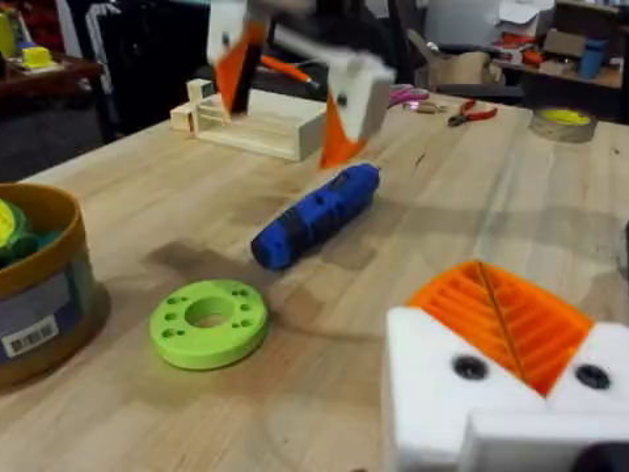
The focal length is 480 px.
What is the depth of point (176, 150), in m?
0.686
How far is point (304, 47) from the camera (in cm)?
33.8
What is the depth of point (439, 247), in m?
0.508
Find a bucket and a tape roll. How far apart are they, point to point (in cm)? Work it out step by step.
Bucket: pixel (25, 319), depth ≈ 30.9 cm
Tape roll: pixel (565, 125), depth ≈ 77.9 cm
Difference in the image plane ≈ 59.7 cm
Depth difference = 77.9 − 30.9 = 47.0 cm
Total distance = √(difference in the image plane² + depth difference²) = √(59.7² + 47.0²) = 76.0 cm
